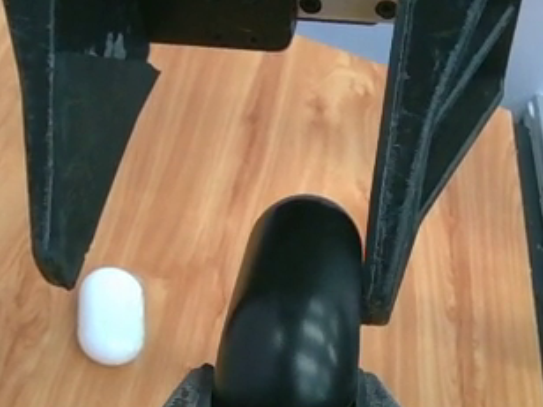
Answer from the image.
Question: How far is the point at (471, 199) from where the picture was taken?
(a) 17.1 in
(b) 27.0 in
Answer: (b) 27.0 in

Question: What's the z-distance of the point at (251, 369) from the camera?
(a) 8.3 in
(b) 4.7 in
Answer: (b) 4.7 in

Question: Does the camera see the point at (166, 249) at a greater distance than the point at (362, 249)?
(a) Yes
(b) No
Answer: (a) Yes

Question: Nearer to camera: the point at (528, 59), or the point at (29, 51)?
(a) the point at (528, 59)
(b) the point at (29, 51)
Answer: (b) the point at (29, 51)

